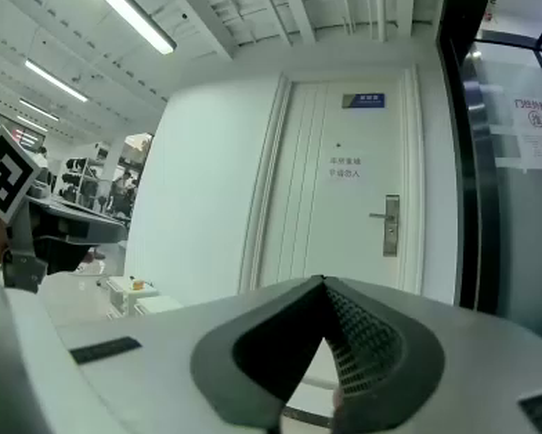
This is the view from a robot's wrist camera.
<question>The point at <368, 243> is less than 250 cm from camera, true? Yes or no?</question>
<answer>Yes</answer>
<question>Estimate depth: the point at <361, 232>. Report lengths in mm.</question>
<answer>I'd say 1091 mm.</answer>
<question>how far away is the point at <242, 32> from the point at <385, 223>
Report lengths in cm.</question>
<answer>~228.9 cm</answer>
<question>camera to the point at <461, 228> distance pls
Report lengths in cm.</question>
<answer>Maybe 77.5 cm.</answer>
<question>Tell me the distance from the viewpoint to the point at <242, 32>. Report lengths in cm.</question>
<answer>172.3 cm or so.</answer>
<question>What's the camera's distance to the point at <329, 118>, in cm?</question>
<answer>The point at <329, 118> sits about 128.7 cm away.</answer>
